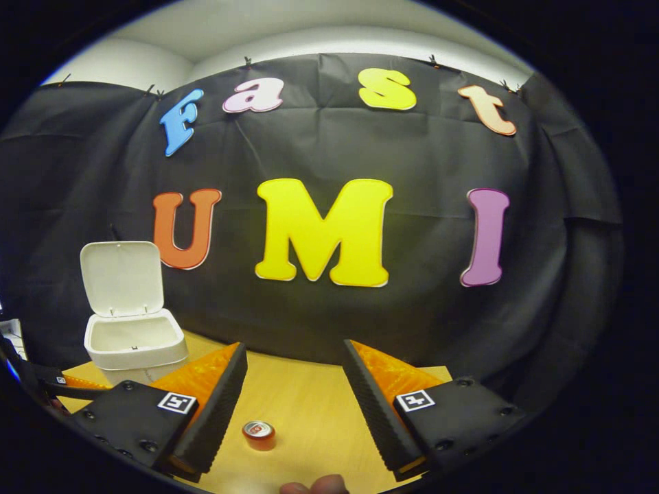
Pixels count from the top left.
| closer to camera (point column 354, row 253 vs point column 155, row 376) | point column 155, row 376 |
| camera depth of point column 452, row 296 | 21 inches |
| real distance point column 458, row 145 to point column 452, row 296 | 20 inches |
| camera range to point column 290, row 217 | 22 inches |
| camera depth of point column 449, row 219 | 20 inches |
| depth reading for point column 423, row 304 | 21 inches |
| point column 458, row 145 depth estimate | 20 inches |
